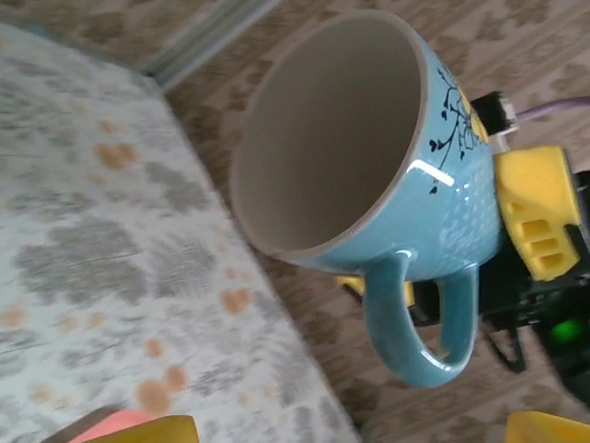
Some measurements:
Is the teal handle closest to the right or left edge of the photo?
Right.
Plotting raw top-origin pixel (x, y) centers on a standard y-up chart, which point sits nearer the chart's top, the mug or the teal handle?
The teal handle.
